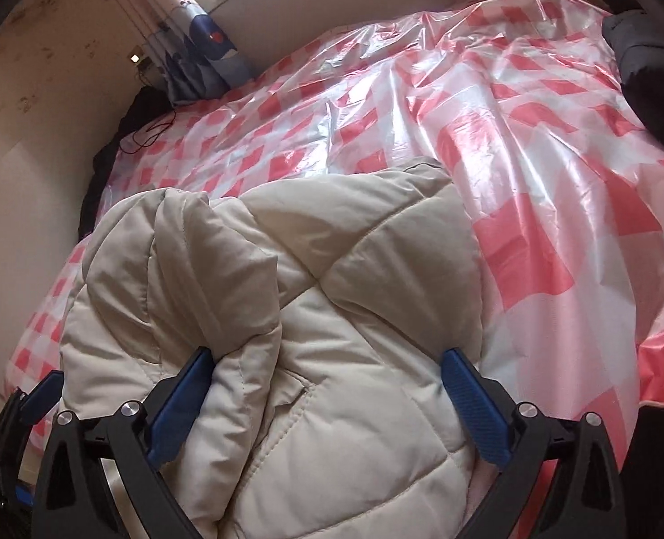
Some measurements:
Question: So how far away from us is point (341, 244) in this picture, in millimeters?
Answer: 113

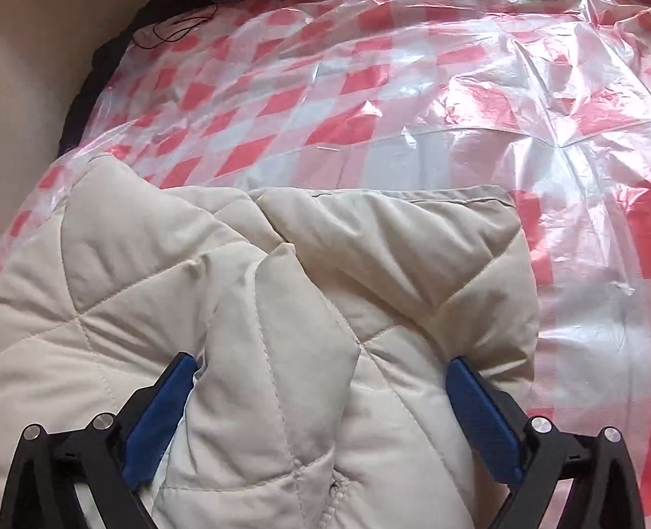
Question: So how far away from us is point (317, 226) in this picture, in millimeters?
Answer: 121

